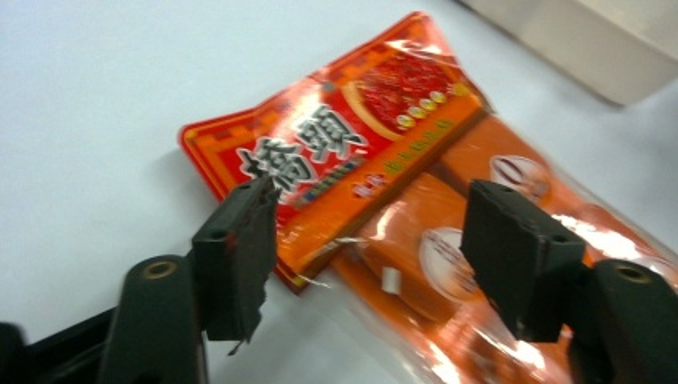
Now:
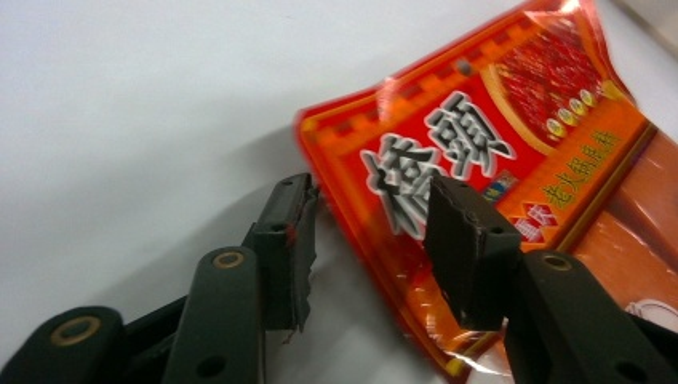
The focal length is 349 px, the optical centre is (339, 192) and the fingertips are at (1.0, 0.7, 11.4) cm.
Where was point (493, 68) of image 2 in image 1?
[352, 83]
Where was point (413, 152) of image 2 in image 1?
[281, 147]
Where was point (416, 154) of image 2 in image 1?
[283, 148]
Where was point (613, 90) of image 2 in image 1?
[461, 89]
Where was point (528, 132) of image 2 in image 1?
[380, 125]
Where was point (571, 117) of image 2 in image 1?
[420, 112]
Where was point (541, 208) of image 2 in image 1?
[377, 176]
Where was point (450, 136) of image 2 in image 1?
[311, 134]
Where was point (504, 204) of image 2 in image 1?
[350, 176]
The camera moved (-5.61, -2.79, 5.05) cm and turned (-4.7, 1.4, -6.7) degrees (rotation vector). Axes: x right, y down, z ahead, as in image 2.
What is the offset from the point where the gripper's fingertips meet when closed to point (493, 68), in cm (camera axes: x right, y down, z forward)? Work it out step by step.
Same point in image 1: (352, 83)
Lens distortion: small
Corrected for the turn = (352, 83) rotated by (4.7, -1.4, 6.7) degrees = (358, 53)
Disparity in x = 358 − 493 = -135 px
Pixels from centre = 358 − 339 = 19 px
Depth = (focal length × move right − pixels from centre × move ahead) / disparity = (349 × (-5.61) − 19 × 5.05) / (-135) = (-1957.89 − 95.95) / (-135) = -2053.84 / (-135) = 15.2 cm
Right of the camera = (x − centre x) × depth / focal length = (493 − 339) × 15.2 / 349 = 6.7 cm
Down from the camera = (y − centre y) × depth / focal length = (68 − 192) × 15.2 / 349 = -5.4 cm
Offset = (right, down, depth) − fingertips = (6.7, -5.4, 15.2) − (1.0, 0.7, 11.4) = (5.7, -6.1, 3.8) cm
Would closing now pinch that exact spot? no
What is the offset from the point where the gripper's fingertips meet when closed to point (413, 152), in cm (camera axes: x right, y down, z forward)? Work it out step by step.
Same point in image 1: (281, 147)
Lens distortion: small
Corrected for the turn = (281, 147) rotated by (4.7, -1.4, 6.7) degrees = (279, 110)
Disparity in x = 279 − 413 = -134 px
Pixels from centre = 279 − 339 = -60 px
Depth = (focal length × move right − pixels from centre × move ahead) / disparity = (349 × (-5.61) − (-60) × 5.05) / (-134) = (-1957.89 − (-303)) / (-134) = -1654.89 / (-134) = 12.3 cm
Right of the camera = (x − centre x) × depth / focal length = (413 − 339) × 12.3 / 349 = 2.6 cm
Down from the camera = (y − centre y) × depth / focal length = (152 − 192) × 12.3 / 349 = -1.4 cm
Offset = (right, down, depth) − fingertips = (2.6, -1.4, 12.3) − (1.0, 0.7, 11.4) = (1.6, -2.1, 0.9) cm
Would closing now pinch that exact spot? no
